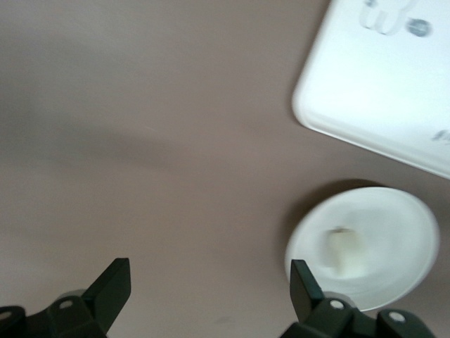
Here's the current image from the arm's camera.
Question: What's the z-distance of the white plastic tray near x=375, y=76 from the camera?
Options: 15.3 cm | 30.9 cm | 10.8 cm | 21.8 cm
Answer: 30.9 cm

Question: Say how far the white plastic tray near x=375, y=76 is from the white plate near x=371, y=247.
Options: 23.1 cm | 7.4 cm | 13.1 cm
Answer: 23.1 cm

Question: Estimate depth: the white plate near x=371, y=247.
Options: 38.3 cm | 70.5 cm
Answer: 38.3 cm

